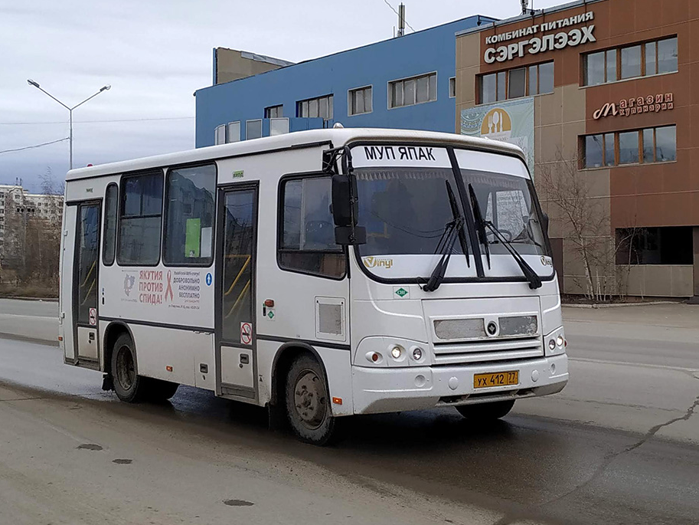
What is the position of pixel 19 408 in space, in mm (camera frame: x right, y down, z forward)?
(-3809, 1687, 10800)

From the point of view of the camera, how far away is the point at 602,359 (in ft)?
50.4

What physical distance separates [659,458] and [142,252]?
20.0ft

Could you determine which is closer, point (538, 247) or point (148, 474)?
point (148, 474)

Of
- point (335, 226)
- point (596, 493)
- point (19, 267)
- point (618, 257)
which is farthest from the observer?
point (19, 267)

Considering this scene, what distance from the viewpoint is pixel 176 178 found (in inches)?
407

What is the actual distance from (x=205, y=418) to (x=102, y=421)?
1.09m

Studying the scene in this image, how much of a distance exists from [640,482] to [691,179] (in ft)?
100

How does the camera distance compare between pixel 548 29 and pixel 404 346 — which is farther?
pixel 548 29

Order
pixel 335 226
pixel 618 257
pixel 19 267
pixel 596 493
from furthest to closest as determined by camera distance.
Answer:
pixel 19 267 → pixel 618 257 → pixel 335 226 → pixel 596 493

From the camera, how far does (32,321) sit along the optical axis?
27.5m

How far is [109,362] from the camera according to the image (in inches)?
459

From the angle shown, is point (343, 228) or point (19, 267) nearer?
point (343, 228)

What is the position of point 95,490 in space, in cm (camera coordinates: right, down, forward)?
(-186, 167, 685)

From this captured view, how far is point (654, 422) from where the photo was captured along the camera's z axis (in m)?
9.32

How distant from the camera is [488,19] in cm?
4464

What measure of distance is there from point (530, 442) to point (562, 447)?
0.33 m

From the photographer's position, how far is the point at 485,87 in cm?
4313

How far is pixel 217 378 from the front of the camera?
9392mm

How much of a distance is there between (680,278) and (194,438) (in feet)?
101

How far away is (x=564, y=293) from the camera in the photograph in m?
40.2

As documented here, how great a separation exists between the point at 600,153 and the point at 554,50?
495cm

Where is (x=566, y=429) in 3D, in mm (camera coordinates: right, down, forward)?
(2093, 1606, 8988)
